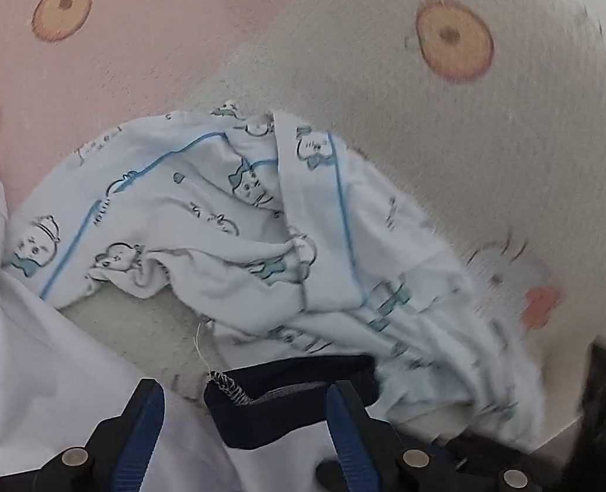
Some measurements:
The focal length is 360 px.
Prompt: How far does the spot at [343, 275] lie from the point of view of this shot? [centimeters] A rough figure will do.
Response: around 21 centimeters

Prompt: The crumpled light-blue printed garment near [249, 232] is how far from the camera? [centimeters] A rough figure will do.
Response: around 21 centimeters

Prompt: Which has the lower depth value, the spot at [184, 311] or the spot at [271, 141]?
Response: the spot at [184, 311]

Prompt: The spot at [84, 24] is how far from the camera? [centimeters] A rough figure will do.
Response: around 21 centimeters

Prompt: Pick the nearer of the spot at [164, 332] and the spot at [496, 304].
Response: the spot at [164, 332]

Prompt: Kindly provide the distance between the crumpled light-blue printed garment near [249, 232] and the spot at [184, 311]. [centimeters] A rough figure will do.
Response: around 6 centimeters

